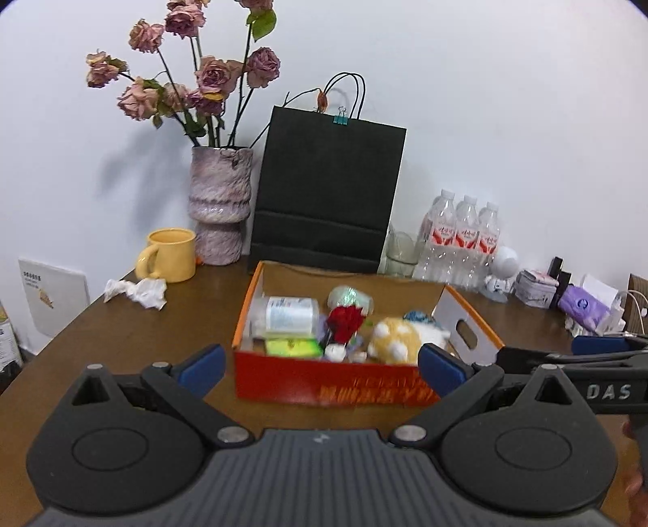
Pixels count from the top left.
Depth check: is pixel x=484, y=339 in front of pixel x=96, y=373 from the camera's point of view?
no

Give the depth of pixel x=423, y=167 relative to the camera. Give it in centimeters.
63.5 cm

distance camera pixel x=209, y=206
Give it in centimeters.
54.3 cm

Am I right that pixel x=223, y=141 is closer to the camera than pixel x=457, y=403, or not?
no

